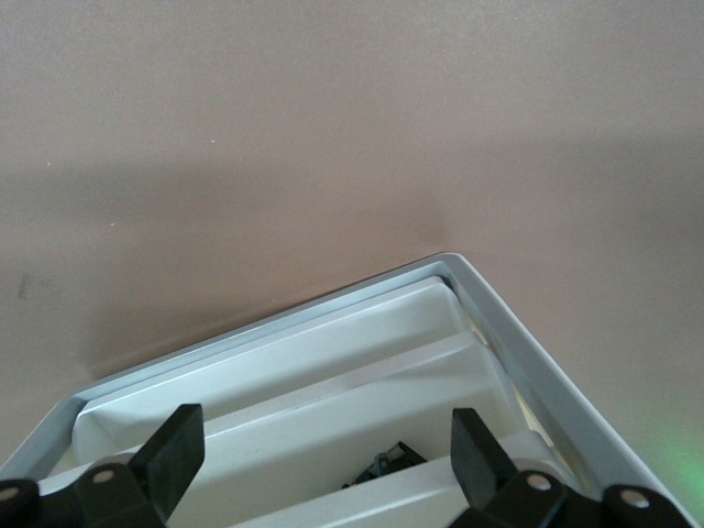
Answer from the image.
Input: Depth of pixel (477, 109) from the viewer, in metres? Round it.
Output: 0.24 m
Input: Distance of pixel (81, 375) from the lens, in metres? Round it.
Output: 0.30 m
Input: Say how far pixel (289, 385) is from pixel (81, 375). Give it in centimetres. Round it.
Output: 15 cm
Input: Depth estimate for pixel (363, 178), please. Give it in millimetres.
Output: 251 mm
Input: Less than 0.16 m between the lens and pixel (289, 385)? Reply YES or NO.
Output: NO
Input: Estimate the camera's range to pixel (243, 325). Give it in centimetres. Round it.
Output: 29 cm
